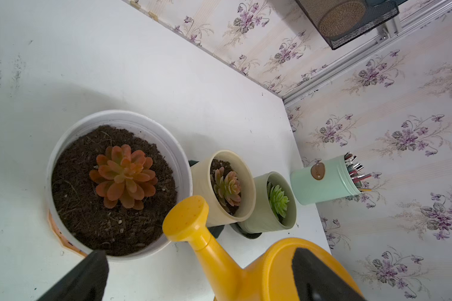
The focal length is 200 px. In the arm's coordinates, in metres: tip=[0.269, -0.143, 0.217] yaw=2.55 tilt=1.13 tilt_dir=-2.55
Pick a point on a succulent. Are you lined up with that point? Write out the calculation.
Succulent: pixel (124, 178)
Spot straight below the gripper: (128, 262)
Error right in the picture ≈ -0.013 m
Error up in the picture ≈ 0.064 m
Picture right, in the arm's axes = (cos(yaw), sin(yaw)) = (cos(2.55), sin(2.55)) = (-0.830, 0.558)
Picture up, in the arm's axes = (-sin(yaw), cos(yaw)) = (-0.558, -0.830)
Move = error right · picture right + error up · picture up = -0.013 · (-0.830, 0.558) + 0.064 · (-0.558, -0.830) = (-0.025, -0.060) m
New position = tip + move = (0.269, -0.143) + (-0.025, -0.060) = (0.244, -0.203) m
Distance to move = √((-0.025)² + (-0.060)²) = 0.065 m
Lined up (within 0.02 m)? 0.065 ≥ 0.02, so no
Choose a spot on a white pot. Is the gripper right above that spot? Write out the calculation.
White pot: pixel (130, 121)
Spot straight below the gripper: (128, 262)
Error right in the picture ≈ -0.016 m
Error up in the picture ≈ 0.126 m
Picture right, in the arm's axes = (cos(yaw), sin(yaw)) = (cos(2.55), sin(2.55)) = (-0.830, 0.558)
Picture up, in the arm's axes = (-sin(yaw), cos(yaw)) = (-0.558, -0.830)
Move = error right · picture right + error up · picture up = -0.016 · (-0.830, 0.558) + 0.126 · (-0.558, -0.830) = (-0.057, -0.114) m
New position = tip + move = (0.269, -0.143) + (-0.057, -0.114) = (0.212, -0.257) m
Distance to move = √((-0.057)² + (-0.114)²) = 0.127 m
Lined up (within 0.02 m)? 0.127 ≥ 0.02, so no
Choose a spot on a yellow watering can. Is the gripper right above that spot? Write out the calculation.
Yellow watering can: pixel (259, 297)
Spot straight below the gripper: (128, 262)
Error right in the picture ≈ 0.074 m
Error up in the picture ≈ -0.021 m
Picture right, in the arm's axes = (cos(yaw), sin(yaw)) = (cos(2.55), sin(2.55)) = (-0.830, 0.558)
Picture up, in the arm's axes = (-sin(yaw), cos(yaw)) = (-0.558, -0.830)
Move = error right · picture right + error up · picture up = 0.074 · (-0.830, 0.558) + (-0.021) · (-0.558, -0.830) = (-0.050, 0.059) m
New position = tip + move = (0.269, -0.143) + (-0.050, 0.059) = (0.219, -0.084) m
Distance to move = √((-0.050)² + 0.059²) = 0.077 m
Lined up (within 0.02 m)? 0.077 ≥ 0.02, so no
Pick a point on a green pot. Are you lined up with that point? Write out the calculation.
Green pot: pixel (261, 221)
Spot straight below the gripper: (128, 262)
Error right in the picture ≈ 0.256 m
Error up in the picture ≈ 0.066 m
Picture right, in the arm's axes = (cos(yaw), sin(yaw)) = (cos(2.55), sin(2.55)) = (-0.830, 0.558)
Picture up, in the arm's axes = (-sin(yaw), cos(yaw)) = (-0.558, -0.830)
Move = error right · picture right + error up · picture up = 0.256 · (-0.830, 0.558) + 0.066 · (-0.558, -0.830) = (-0.249, 0.088) m
New position = tip + move = (0.269, -0.143) + (-0.249, 0.088) = (0.020, -0.055) m
Distance to move = √((-0.249)² + 0.088²) = 0.264 m
Lined up (within 0.02 m)? 0.264 ≥ 0.02, so no
